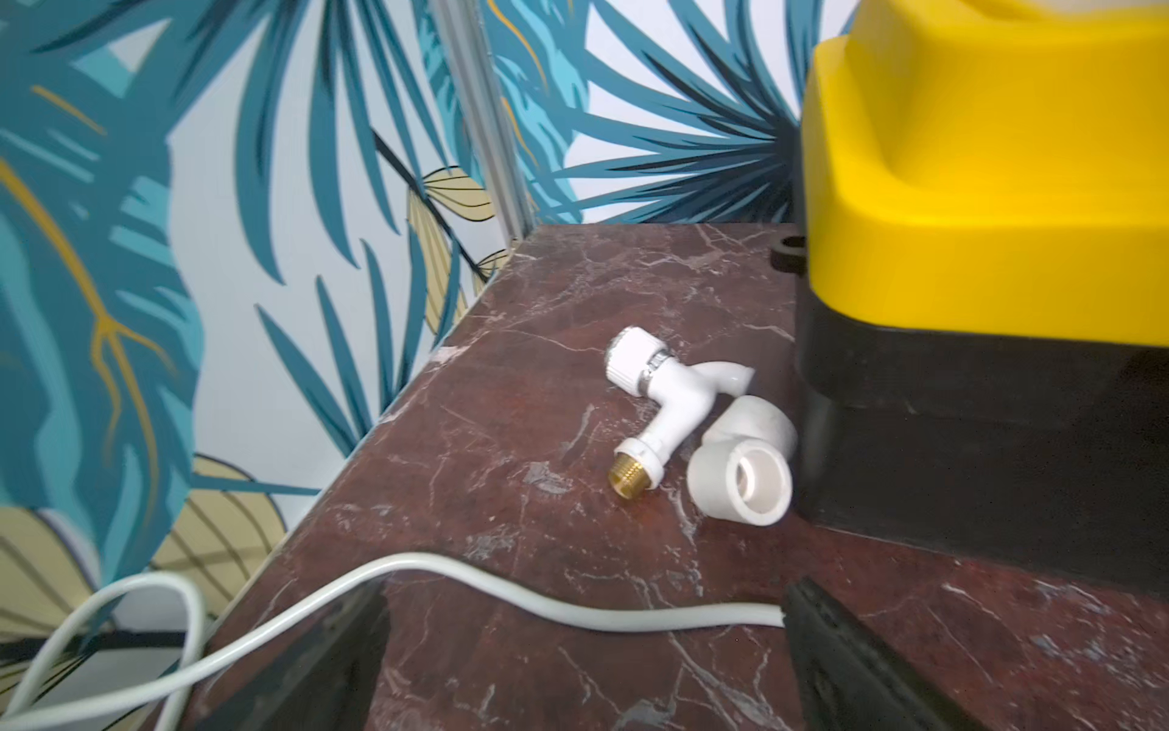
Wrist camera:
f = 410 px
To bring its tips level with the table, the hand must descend 10.5 cm.
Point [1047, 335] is 13.2 cm above the table.
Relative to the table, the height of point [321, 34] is 19.8 cm.
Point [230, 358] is 7.1 cm above the table.
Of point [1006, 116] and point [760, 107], point [760, 107] is lower.
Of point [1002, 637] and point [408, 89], point [1002, 637] is lower.
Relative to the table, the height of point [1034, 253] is 15.0 cm.
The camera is 20.5 cm above the table.
